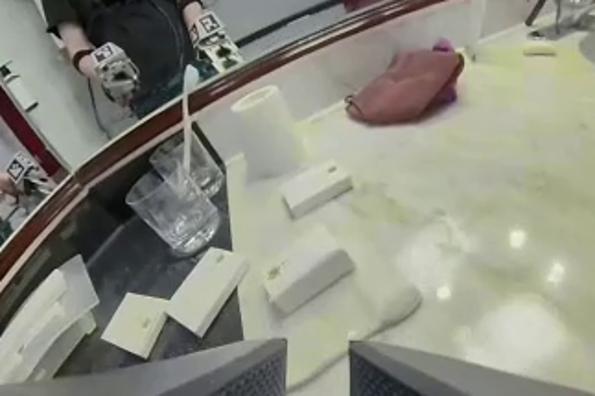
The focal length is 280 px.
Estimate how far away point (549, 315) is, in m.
0.136
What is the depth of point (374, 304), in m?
0.192
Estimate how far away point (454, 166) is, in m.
0.264
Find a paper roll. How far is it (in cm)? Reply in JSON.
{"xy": [268, 135], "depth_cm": 34.4}
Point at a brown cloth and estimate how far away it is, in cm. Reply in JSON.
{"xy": [419, 80], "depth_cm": 35.4}
